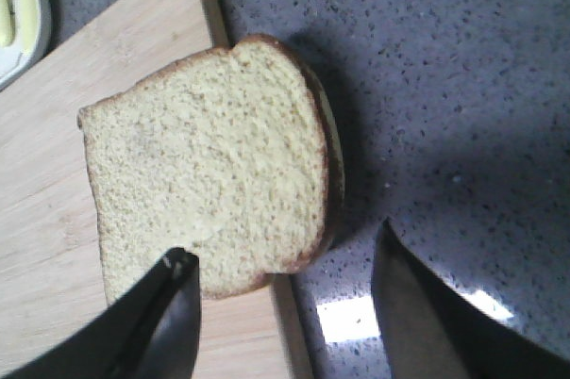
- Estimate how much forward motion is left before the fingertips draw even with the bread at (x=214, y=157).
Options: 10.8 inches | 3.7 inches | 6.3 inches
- 3.7 inches
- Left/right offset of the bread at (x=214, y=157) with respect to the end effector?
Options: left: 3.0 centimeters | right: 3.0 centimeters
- left: 3.0 centimeters
